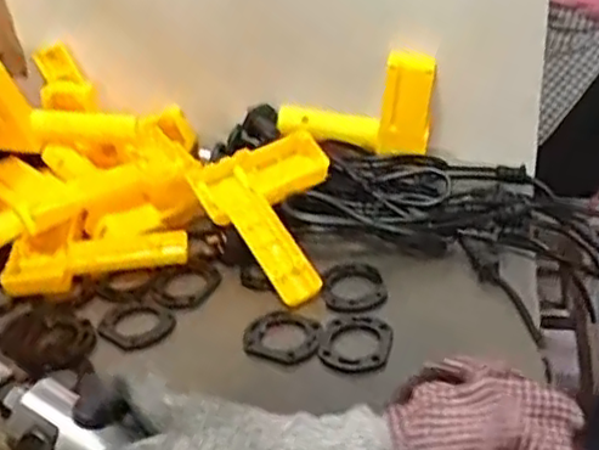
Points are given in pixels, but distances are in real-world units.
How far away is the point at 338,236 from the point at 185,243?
128mm

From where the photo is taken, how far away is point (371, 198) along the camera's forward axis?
66.5 centimetres

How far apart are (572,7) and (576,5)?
0.013m

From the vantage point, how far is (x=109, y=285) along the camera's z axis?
64.3 cm

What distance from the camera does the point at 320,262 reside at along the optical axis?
665mm

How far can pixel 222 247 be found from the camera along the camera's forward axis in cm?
64.3

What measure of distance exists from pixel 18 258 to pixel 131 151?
0.145 m

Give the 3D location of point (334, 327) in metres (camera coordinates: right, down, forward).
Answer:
(0.026, 0.075, 0.567)

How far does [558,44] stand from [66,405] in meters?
0.962

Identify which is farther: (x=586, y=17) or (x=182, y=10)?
(x=586, y=17)

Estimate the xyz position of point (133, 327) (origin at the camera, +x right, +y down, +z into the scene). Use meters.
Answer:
(-0.127, 0.079, 0.598)

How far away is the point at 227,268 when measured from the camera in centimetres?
64.5

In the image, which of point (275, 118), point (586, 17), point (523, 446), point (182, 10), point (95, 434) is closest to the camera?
point (523, 446)

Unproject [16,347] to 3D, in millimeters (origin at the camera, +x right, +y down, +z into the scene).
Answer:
(-208, 90, 578)

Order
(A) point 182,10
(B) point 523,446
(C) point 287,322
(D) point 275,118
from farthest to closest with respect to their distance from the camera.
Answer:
1. (A) point 182,10
2. (D) point 275,118
3. (C) point 287,322
4. (B) point 523,446

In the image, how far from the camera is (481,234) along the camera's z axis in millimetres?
629

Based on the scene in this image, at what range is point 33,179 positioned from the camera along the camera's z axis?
69.1 cm

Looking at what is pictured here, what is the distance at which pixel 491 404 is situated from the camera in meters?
0.350

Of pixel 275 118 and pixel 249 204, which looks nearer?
pixel 249 204

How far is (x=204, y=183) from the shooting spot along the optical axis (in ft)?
2.150

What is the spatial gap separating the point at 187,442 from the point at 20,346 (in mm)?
265

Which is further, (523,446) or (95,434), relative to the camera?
(95,434)
